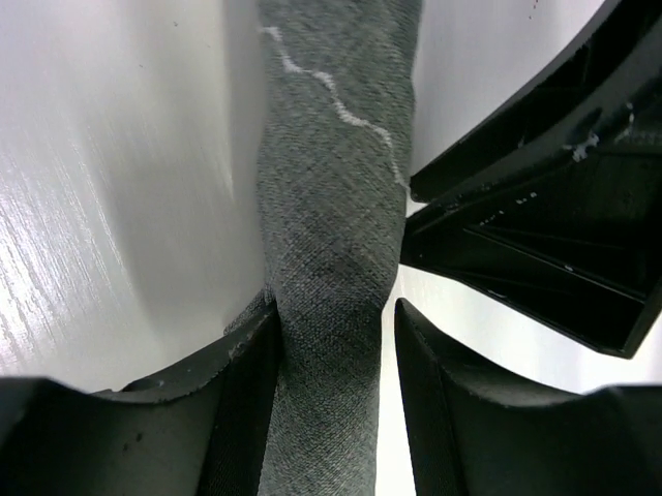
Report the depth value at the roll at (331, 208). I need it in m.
0.118 metres
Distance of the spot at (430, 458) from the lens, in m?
0.088 metres
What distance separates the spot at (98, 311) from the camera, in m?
0.123 metres
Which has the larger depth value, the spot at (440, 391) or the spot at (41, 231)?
The spot at (41, 231)
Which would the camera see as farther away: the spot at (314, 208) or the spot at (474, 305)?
The spot at (474, 305)
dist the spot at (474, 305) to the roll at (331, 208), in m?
0.117 metres
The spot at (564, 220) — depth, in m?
0.112 metres
